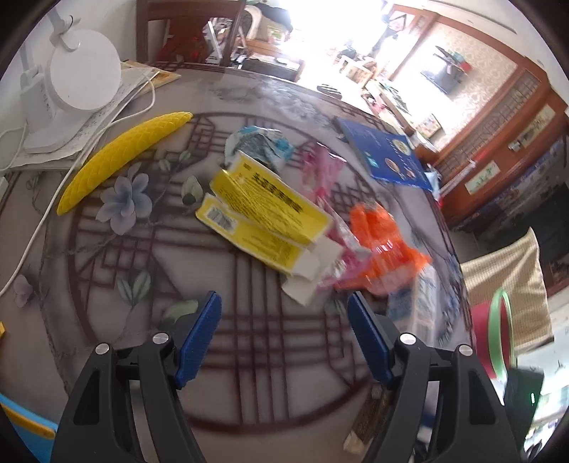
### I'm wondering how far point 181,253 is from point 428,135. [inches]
About 122.7 in.

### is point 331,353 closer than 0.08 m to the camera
No.

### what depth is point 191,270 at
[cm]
About 18.8 cm.

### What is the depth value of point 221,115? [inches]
About 12.1 in.

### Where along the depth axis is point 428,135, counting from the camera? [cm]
About 216.4 cm.

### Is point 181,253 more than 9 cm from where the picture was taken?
Yes.

